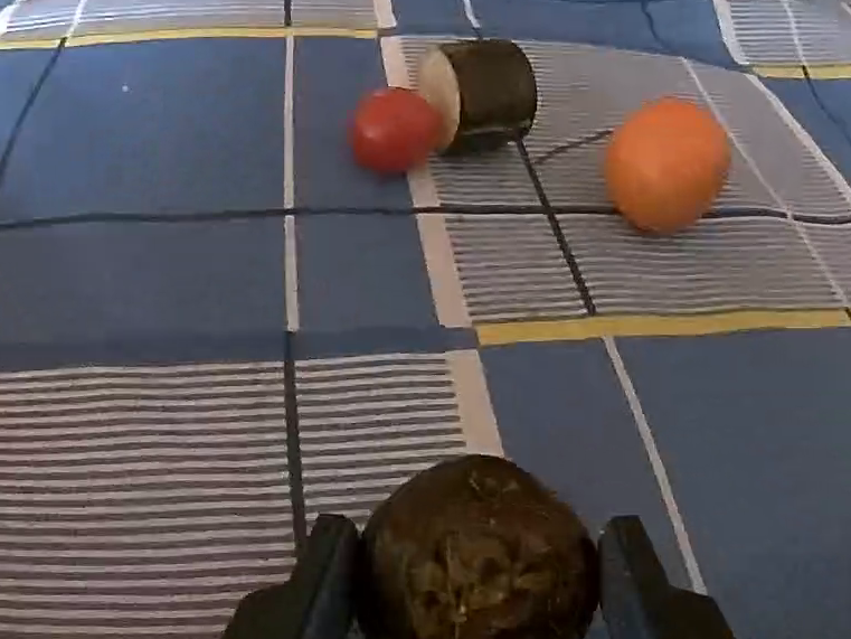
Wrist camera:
- What's bigger in reality, the dark brown round fruit at pixel (479, 572) or the small red fruit at pixel (389, 130)?
- The dark brown round fruit.
- For the small red fruit at pixel (389, 130) to reach the dark brown round fruit at pixel (479, 572), which vertical direction in the image does it need to move?
- Down.
- To bring the dark brown round fruit at pixel (479, 572) over to the orange at pixel (667, 163), does the robot need to move it down or up in the image?
- Up.
- In the photo, does the dark brown round fruit at pixel (479, 572) lie right or left of the orange at pixel (667, 163)?
- Left.
- compared to the small red fruit at pixel (389, 130), is the dark brown round fruit at pixel (479, 572) farther from or closer to the camera?
- Closer.
- Seen in the photo, is the orange at pixel (667, 163) positioned left or right of the small red fruit at pixel (389, 130)?
- Right.
- In camera depth, does carrying the dark brown round fruit at pixel (479, 572) to the orange at pixel (667, 163) take it farther from the lens or closer to the lens?
- Farther.
